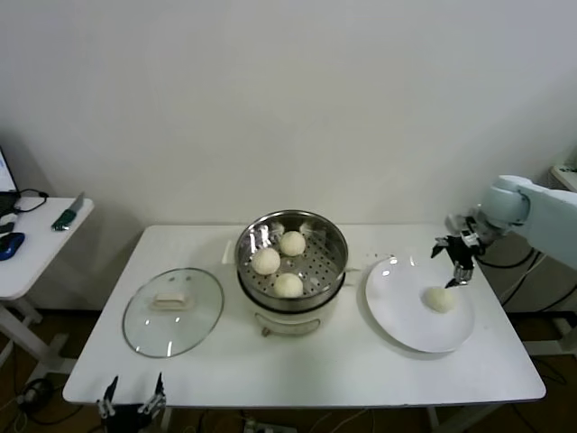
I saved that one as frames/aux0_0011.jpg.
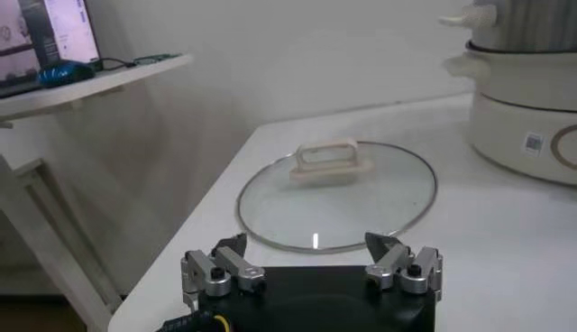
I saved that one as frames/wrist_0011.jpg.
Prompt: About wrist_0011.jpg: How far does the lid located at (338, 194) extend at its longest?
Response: 27.3 cm end to end.

